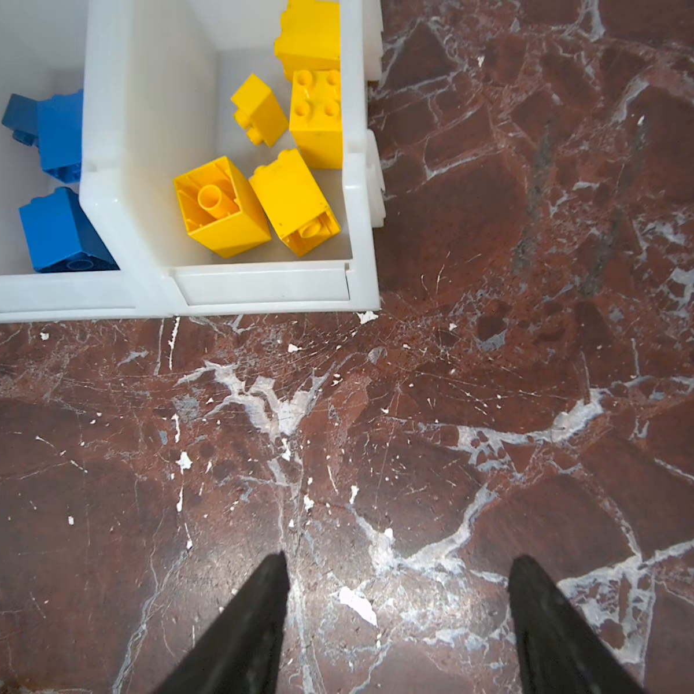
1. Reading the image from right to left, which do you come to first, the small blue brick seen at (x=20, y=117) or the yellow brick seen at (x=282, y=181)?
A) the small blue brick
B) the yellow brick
B
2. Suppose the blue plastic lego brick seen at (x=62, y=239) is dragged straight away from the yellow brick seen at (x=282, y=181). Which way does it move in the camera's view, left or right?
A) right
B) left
B
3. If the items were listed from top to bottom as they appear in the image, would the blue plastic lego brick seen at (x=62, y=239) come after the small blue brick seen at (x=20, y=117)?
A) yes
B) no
A
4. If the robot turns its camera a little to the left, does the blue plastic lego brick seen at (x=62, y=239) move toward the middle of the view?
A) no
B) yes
B
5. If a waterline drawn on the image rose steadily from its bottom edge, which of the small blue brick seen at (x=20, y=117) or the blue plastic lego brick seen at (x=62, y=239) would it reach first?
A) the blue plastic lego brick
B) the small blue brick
A
